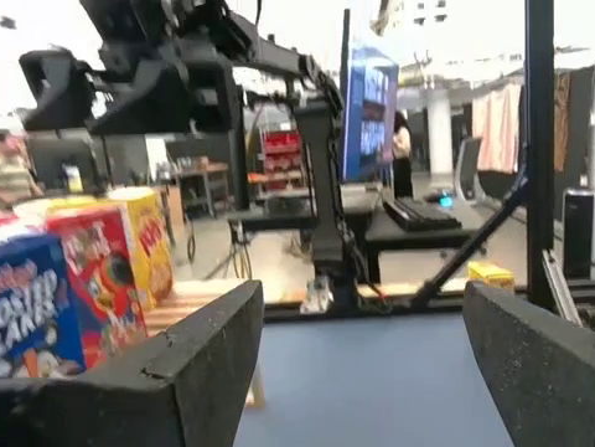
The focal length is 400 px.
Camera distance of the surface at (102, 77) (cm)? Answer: 34.6
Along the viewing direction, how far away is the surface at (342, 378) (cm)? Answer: 56.2
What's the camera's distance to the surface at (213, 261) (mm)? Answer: 4367
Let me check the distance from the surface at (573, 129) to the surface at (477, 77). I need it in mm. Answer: 1640
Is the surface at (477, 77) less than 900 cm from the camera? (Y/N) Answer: Y
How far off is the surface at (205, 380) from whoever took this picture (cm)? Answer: 7.1
